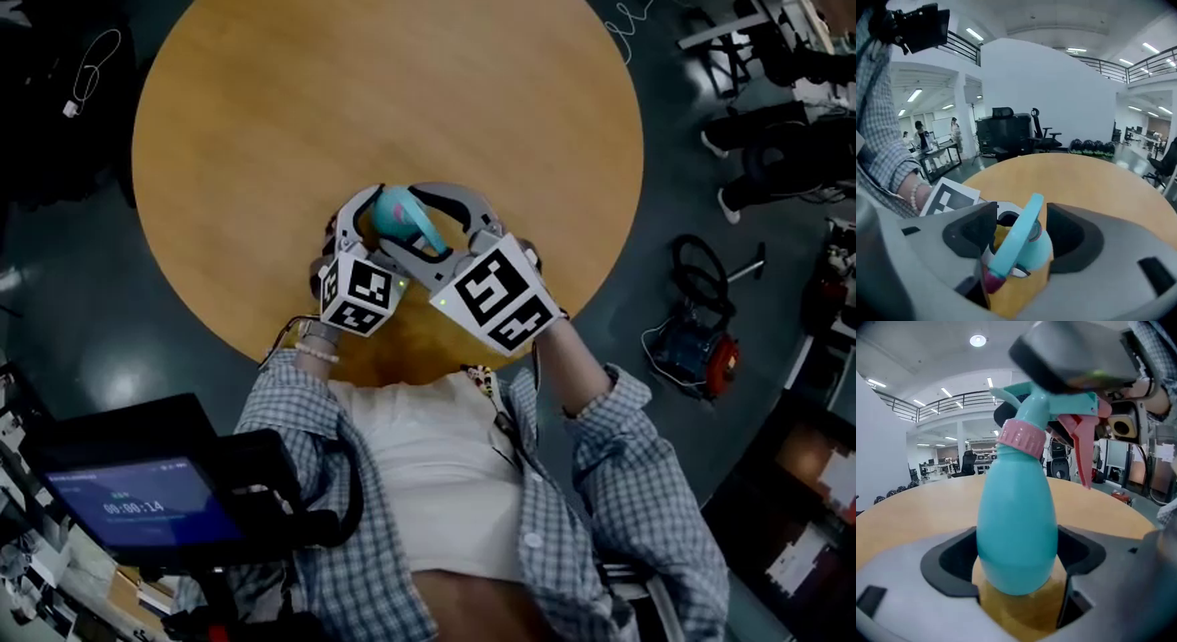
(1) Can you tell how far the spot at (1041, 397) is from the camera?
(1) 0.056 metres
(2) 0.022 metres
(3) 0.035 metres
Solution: 1
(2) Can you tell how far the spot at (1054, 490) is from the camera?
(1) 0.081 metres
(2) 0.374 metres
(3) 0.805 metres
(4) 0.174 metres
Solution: 2
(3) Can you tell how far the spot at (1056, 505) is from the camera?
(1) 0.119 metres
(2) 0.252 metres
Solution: 2
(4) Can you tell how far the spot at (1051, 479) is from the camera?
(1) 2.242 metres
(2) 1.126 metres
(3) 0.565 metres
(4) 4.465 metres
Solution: 3
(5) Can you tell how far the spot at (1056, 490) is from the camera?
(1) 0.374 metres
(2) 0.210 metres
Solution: 1
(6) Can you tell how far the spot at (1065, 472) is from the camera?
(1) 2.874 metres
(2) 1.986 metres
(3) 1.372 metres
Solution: 3
